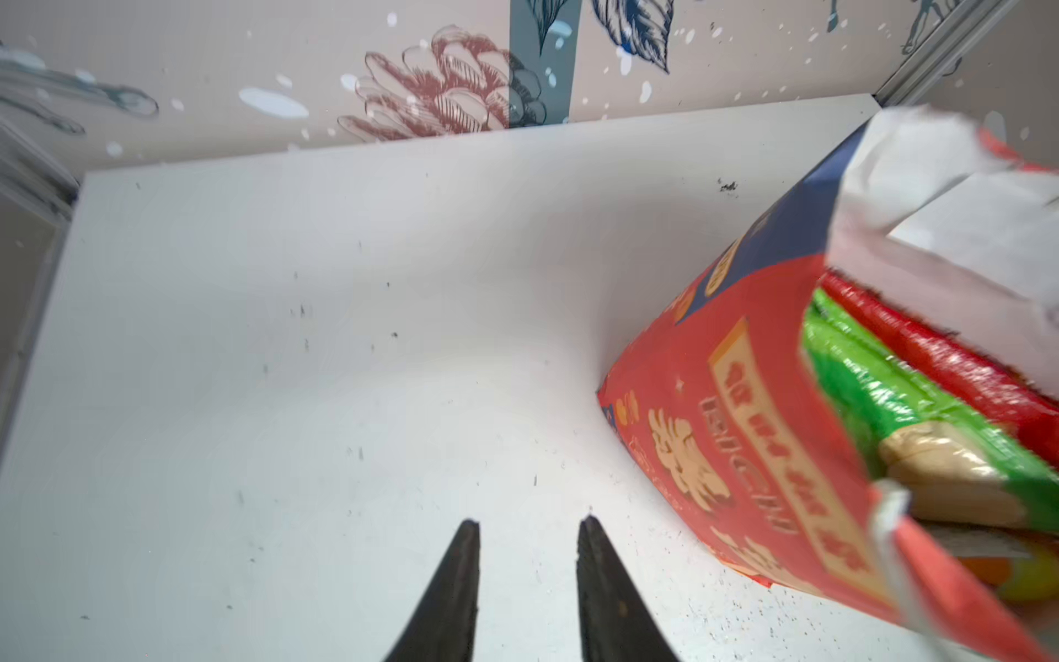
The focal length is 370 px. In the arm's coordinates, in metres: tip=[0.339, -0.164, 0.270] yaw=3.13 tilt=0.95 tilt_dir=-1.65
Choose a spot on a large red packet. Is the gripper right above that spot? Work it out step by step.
Large red packet: pixel (722, 419)
Spot straight below the gripper: (495, 532)
Gap right in the picture: about 0.099 m
Gap up in the picture: about 0.044 m
Picture right, in the arm's axes = (cos(yaw), sin(yaw)) = (cos(3.13), sin(3.13)) = (-1.000, 0.012)
Picture up, in the arm's axes = (-sin(yaw), cos(yaw)) = (-0.012, -1.000)
Move = gap right * picture right + gap up * picture up = 0.099 * (-1.000, 0.012) + 0.044 * (-0.012, -1.000) = (-0.100, -0.043) m
Goal = tip + move = (0.339, -0.164) + (-0.100, -0.043) = (0.239, -0.207) m
Distance to move = sqrt((-0.100)^2 + (-0.043)^2) = 0.109 m
Lined up (within 0.02 m)? 0.109 >= 0.02, so no
